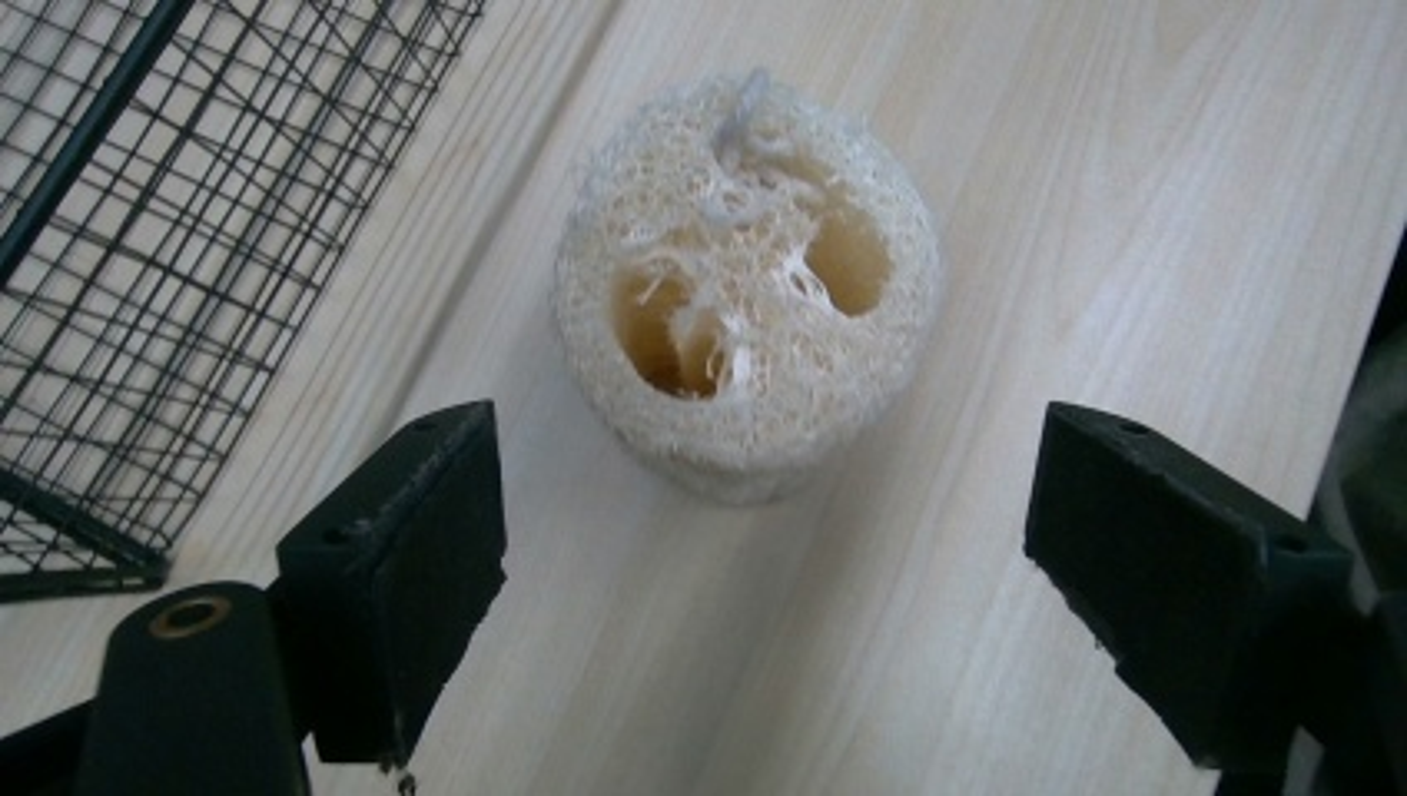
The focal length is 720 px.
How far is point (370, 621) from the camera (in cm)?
6.5
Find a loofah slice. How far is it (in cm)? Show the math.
Position in the image: (748, 283)
Endpoints: (638, 448), (844, 123)
Size in the image = sqrt((844 - 638)**2 + (448 - 123)**2) = 385 px
Real size ~ 6.0 cm
Distance = focal length * real size / size in the image = 720 * 6.0 / 385 = 11.2 cm
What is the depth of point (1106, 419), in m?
0.090
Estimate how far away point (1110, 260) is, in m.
0.186
